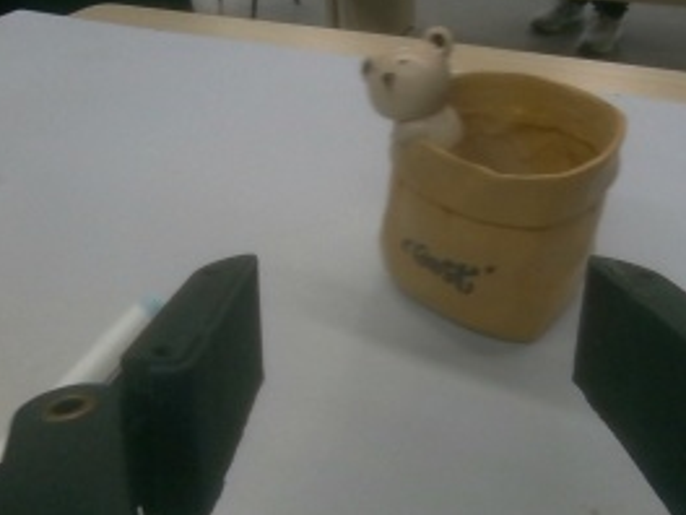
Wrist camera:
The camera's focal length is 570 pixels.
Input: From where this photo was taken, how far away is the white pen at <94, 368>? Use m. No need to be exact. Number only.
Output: 0.21
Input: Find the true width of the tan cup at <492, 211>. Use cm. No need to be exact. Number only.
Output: 7
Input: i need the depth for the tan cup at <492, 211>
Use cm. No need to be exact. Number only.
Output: 18
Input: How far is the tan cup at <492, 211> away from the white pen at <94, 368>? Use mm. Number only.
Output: 158
